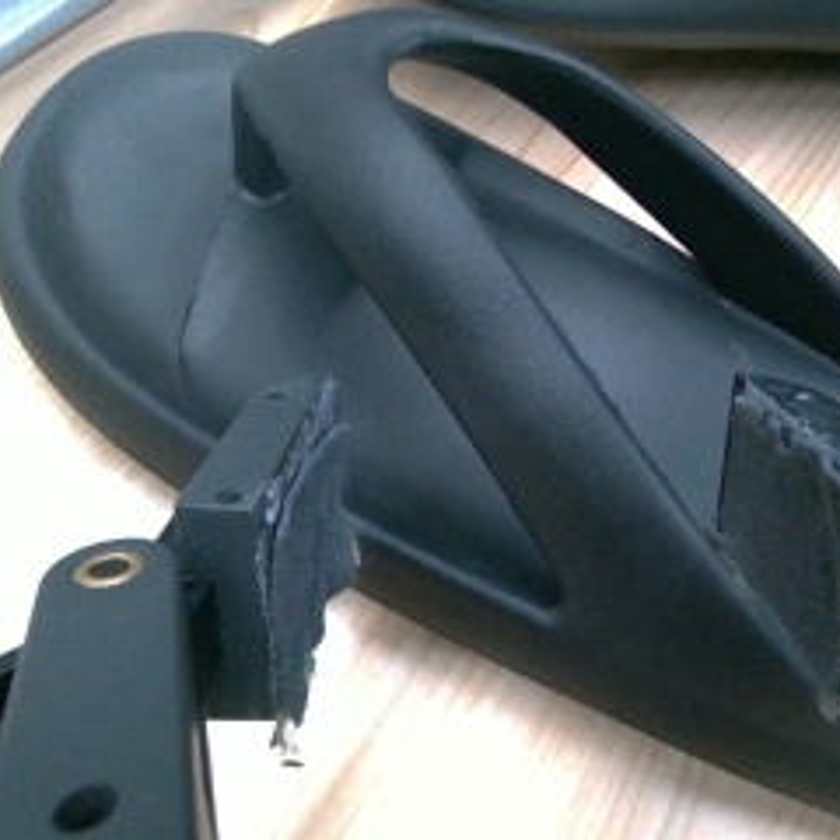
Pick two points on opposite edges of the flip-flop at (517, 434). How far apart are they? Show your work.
Actual span ≈ 11.3 cm
Opposite edges: (415, 615), (688, 134)
Apparent span = √((688 − 415)² + (615 − 134)²) = 553 px
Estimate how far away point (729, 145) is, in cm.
24.1
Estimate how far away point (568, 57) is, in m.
0.156
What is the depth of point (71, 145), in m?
0.177
